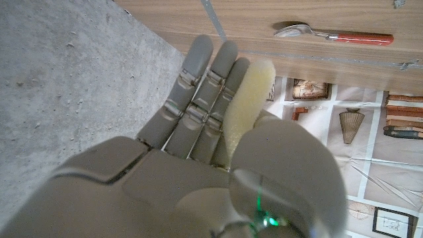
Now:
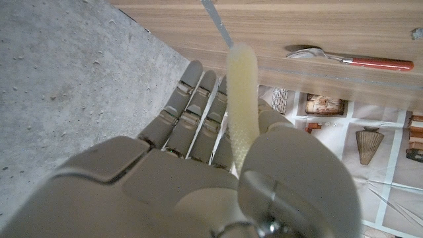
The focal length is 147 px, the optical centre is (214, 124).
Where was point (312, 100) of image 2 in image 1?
[298, 85]
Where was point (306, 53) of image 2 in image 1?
[293, 30]
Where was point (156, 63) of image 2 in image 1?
[140, 49]
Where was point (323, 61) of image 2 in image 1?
[310, 39]
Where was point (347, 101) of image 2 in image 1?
[331, 84]
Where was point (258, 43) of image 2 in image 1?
[245, 22]
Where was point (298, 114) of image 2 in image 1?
[286, 99]
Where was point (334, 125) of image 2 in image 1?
[320, 108]
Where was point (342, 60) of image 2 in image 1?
[328, 36]
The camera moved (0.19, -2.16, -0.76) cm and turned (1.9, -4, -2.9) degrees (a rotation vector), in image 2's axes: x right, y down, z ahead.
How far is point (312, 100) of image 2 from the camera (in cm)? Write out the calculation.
Match in image 1: (298, 85)
Lens distortion: small
Without the rotation = (298, 85) rotated by (-1.9, 4, 2.9) degrees = (313, 93)
Shift in y = 93 − 100 = -7 px, too small to triangulate
Depth ≈ 62.5 cm
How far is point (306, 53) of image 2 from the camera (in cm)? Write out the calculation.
Match in image 1: (293, 30)
Lens distortion: small, but non-square pixels can throw off triangulation
Depth ≈ 27.9 cm
